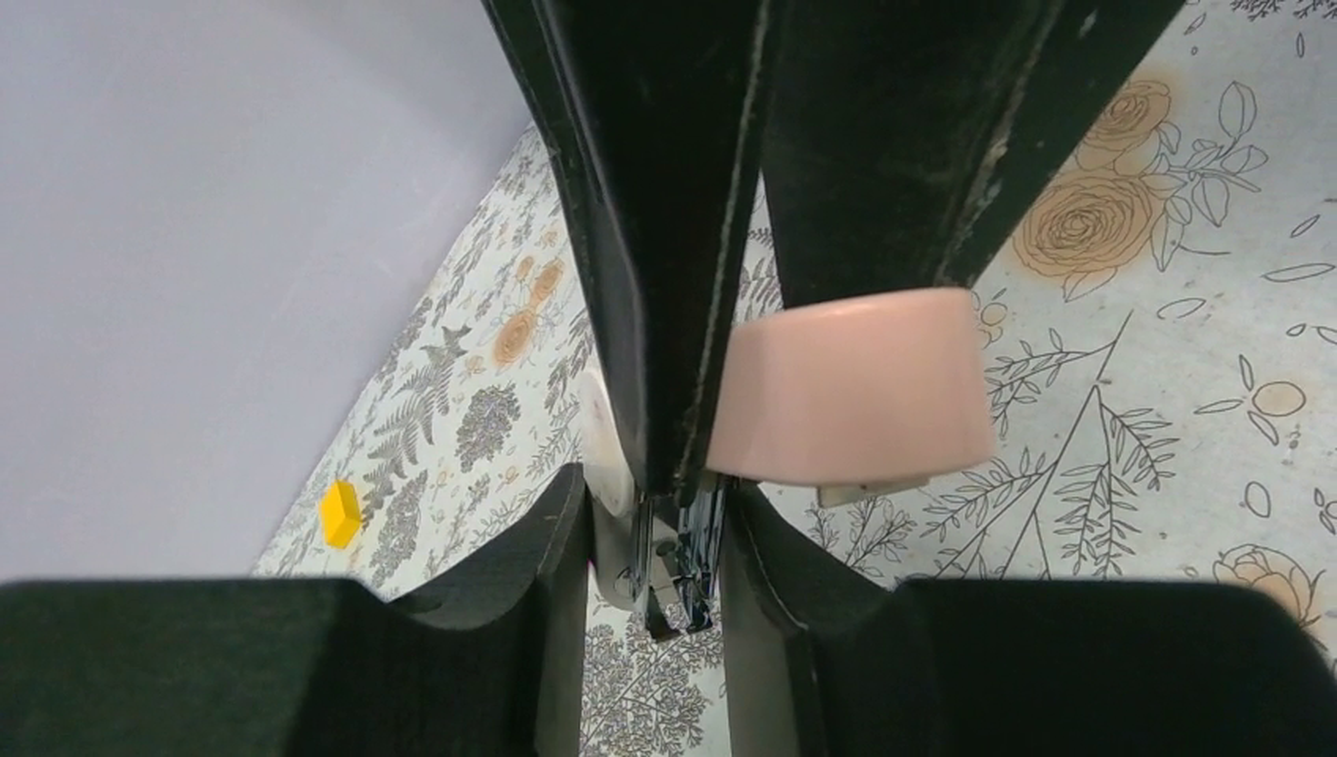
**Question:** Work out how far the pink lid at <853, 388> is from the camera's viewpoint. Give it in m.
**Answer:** 0.057

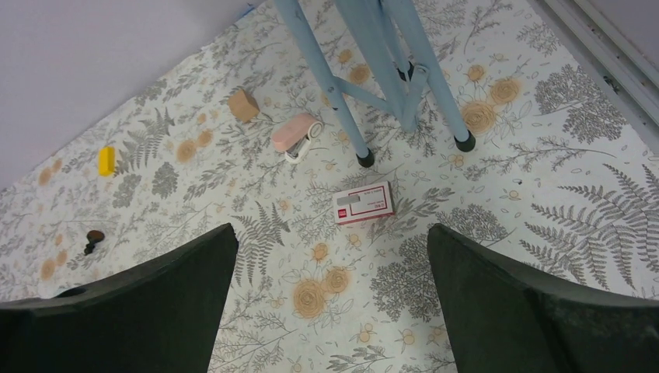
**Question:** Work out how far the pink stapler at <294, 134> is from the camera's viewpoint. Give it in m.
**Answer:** 0.410

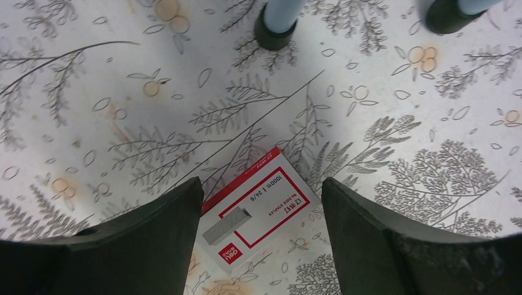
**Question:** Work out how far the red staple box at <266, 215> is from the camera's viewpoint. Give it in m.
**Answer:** 0.155

